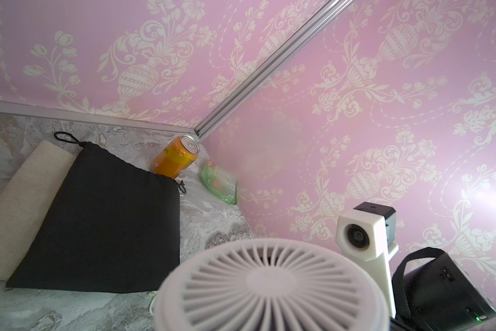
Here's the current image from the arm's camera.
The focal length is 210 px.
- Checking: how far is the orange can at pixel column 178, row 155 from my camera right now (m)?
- About 0.474m.
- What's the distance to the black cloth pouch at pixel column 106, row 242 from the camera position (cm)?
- It's roughly 33.8cm from the lens.
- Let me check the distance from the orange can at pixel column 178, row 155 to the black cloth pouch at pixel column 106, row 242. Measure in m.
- Straight line: 0.210m.
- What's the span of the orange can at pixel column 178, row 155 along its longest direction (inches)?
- It's 4.6in long.
